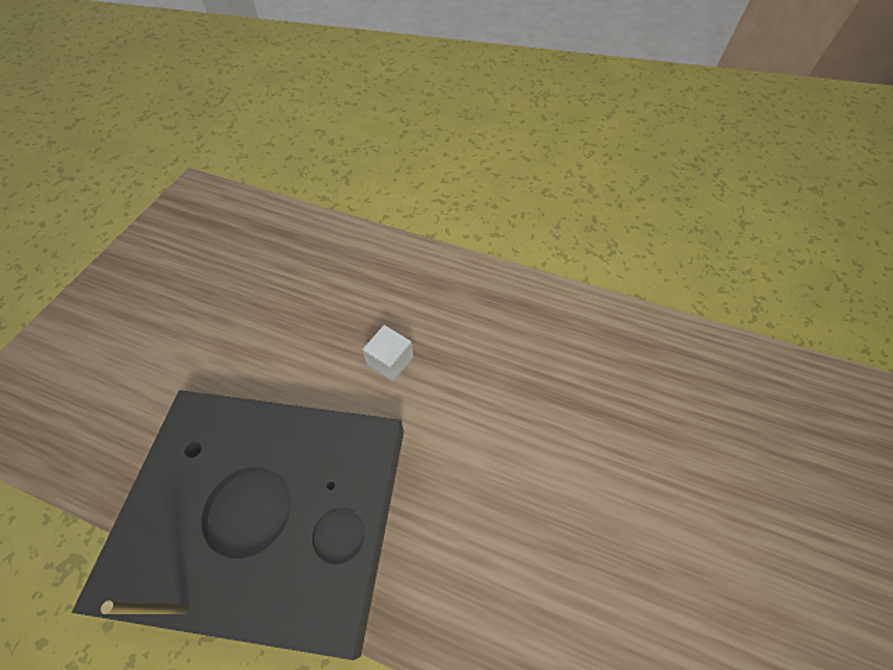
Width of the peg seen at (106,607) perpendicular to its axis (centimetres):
0.4
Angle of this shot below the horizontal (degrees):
59
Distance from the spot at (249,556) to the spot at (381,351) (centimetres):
14.0
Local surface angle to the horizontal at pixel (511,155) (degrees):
0
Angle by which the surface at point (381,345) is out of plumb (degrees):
90
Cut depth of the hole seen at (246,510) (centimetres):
0.8
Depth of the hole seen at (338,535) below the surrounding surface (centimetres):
0.4
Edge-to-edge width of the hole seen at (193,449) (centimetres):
1.0
